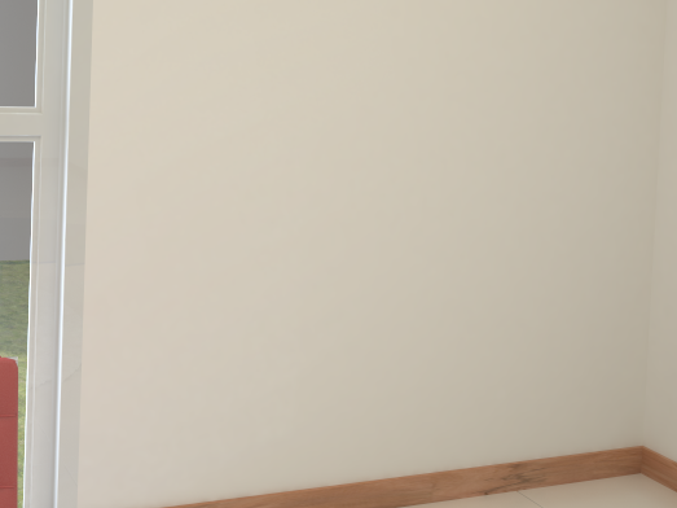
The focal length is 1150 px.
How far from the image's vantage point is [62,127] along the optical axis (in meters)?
3.22

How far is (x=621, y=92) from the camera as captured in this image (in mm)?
3999

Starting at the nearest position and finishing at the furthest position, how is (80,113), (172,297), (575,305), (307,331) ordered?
(80,113) → (172,297) → (307,331) → (575,305)

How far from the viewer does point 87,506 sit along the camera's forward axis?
3.41 metres

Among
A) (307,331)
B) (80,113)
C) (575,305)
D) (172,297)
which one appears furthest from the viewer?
(575,305)

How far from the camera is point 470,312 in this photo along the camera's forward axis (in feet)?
12.7

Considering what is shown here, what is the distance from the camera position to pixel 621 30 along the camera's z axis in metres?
3.96

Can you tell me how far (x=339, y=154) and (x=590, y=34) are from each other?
1.02 meters

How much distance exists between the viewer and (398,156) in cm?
365

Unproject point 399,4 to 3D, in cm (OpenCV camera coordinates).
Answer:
(19, -78, 356)

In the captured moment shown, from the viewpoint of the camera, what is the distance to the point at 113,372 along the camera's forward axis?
3.37 metres

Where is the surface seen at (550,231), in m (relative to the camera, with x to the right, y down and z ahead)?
(0.72, -0.08, 3.97)

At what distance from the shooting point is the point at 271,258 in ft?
11.6

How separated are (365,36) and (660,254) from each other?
1.39 meters

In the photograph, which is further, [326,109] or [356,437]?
[356,437]

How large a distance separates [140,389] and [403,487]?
3.20ft

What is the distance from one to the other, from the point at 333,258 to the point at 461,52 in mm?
786

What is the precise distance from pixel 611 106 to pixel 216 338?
62.9 inches

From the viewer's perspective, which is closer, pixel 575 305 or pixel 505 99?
pixel 505 99

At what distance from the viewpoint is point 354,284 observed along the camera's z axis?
12.0ft

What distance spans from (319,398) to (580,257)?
1.06m

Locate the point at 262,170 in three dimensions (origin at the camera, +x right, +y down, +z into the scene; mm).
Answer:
(-231, -251, 3458)

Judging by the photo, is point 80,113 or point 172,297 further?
point 172,297
